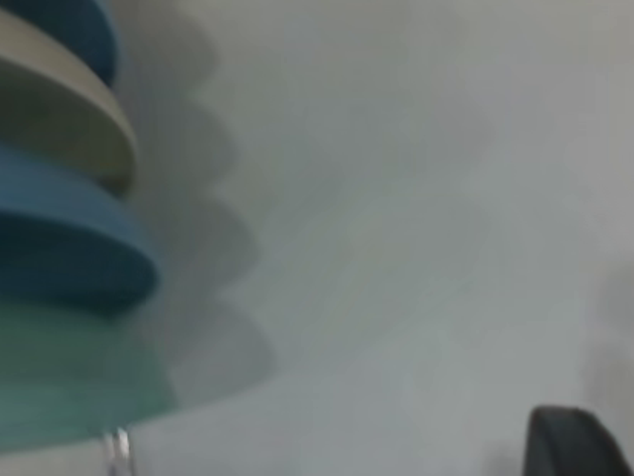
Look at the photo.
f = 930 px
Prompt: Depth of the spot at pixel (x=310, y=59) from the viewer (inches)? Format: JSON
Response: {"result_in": 14.2}

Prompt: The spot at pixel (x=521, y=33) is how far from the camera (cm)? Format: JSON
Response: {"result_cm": 34.3}

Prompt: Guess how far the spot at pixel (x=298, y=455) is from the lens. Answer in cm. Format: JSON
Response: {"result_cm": 33.3}

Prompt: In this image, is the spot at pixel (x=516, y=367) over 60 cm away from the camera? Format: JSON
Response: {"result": false}

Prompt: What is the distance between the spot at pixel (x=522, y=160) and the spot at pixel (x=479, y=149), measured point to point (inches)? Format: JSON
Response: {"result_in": 0.6}

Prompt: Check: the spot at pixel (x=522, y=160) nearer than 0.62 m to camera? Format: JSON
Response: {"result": true}

